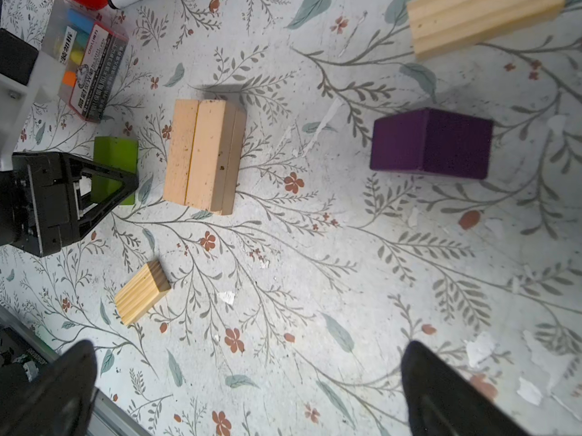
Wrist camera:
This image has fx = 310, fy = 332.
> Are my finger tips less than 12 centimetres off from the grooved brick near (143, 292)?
nope
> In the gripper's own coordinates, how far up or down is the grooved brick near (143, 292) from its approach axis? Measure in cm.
down 11.8 centimetres
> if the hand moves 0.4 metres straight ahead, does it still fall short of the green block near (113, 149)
nope
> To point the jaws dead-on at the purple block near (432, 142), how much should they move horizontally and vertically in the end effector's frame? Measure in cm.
right 9.1 centimetres, up 3.7 centimetres
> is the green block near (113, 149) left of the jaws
yep
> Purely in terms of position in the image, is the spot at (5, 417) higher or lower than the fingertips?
lower
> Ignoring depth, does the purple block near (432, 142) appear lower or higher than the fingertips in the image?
higher
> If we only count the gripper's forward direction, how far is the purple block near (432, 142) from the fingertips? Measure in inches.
3.1 inches
